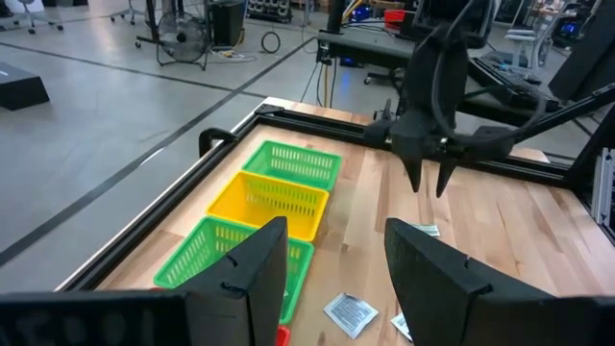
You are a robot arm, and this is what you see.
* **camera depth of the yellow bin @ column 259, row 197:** 523 mm
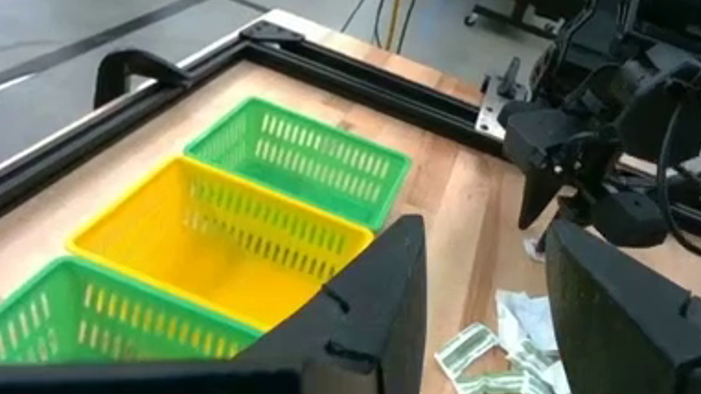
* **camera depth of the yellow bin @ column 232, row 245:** 432 mm
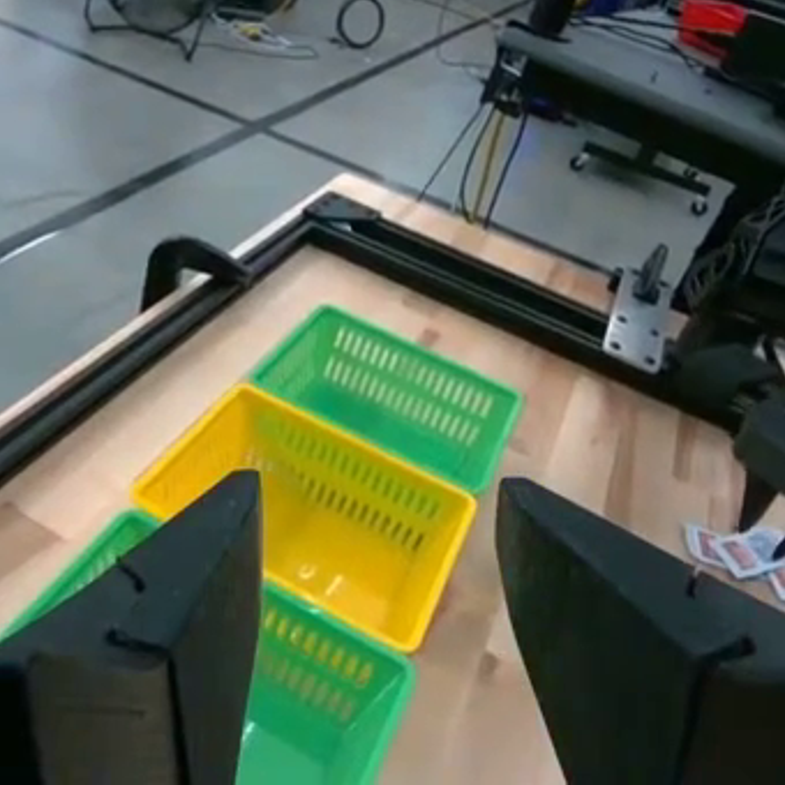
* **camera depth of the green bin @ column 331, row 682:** 341 mm
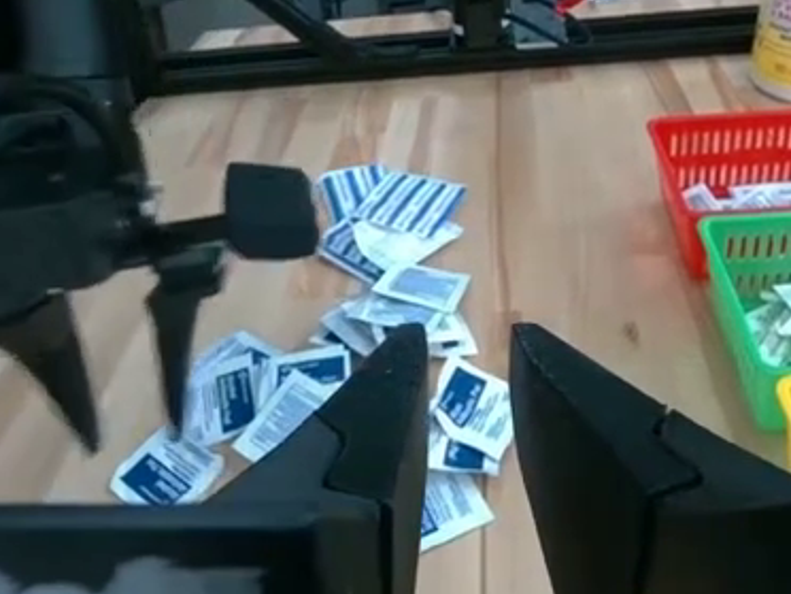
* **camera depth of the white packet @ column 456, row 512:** 314 mm
